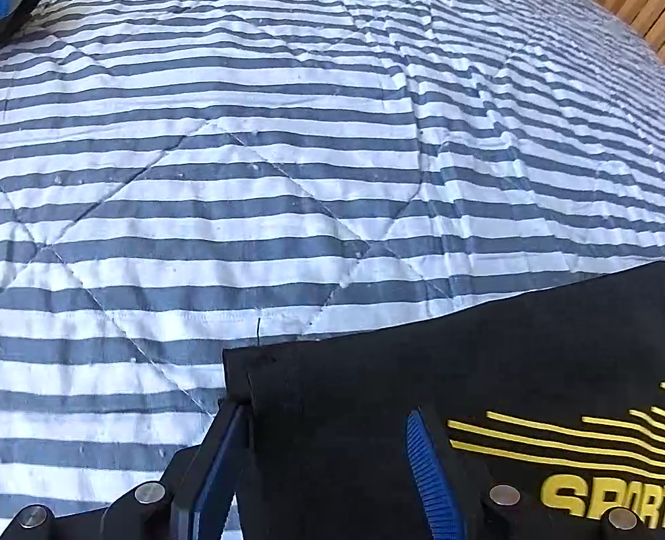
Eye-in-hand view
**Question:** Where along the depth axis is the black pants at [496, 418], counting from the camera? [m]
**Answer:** 0.158 metres.

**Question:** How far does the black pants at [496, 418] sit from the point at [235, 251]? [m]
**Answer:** 0.138 metres.

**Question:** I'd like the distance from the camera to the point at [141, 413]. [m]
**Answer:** 0.141 metres.

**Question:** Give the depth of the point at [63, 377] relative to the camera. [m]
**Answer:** 0.140 metres.

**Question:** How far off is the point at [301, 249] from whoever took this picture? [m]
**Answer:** 0.194 metres.

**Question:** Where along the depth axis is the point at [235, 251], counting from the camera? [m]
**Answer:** 0.184 metres.

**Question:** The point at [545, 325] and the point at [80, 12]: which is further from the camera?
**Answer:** The point at [80, 12].

